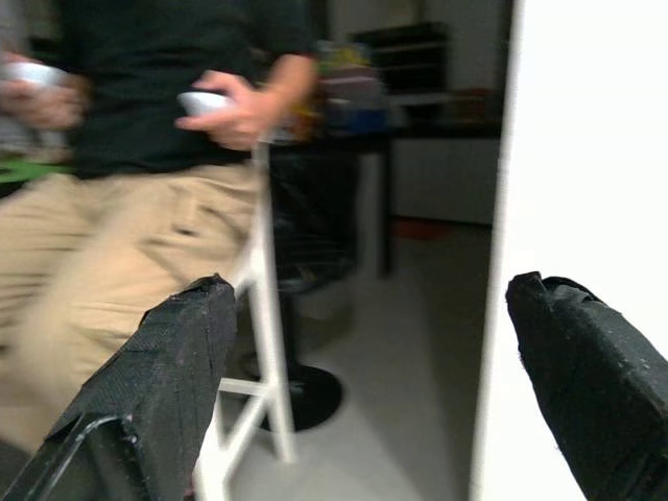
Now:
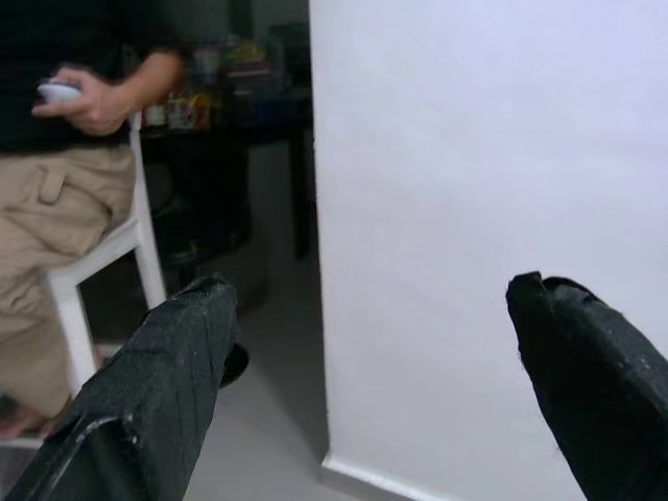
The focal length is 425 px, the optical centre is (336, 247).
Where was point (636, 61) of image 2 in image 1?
out of view
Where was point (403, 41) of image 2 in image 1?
out of view
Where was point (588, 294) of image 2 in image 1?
on the gripper
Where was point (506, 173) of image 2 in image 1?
out of view
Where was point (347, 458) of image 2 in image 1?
out of view
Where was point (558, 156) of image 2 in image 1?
out of view
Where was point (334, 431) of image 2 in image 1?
out of view
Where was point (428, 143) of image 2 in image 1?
out of view
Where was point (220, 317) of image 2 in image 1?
on the gripper
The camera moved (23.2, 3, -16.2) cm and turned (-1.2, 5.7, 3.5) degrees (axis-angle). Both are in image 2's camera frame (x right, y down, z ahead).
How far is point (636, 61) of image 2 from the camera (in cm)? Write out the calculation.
Match in image 1: out of view, so can't triangulate
Depth ≈ 50.4 cm
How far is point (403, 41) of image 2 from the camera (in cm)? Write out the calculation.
Match in image 1: out of view, so can't triangulate
Depth ≈ 59.7 cm
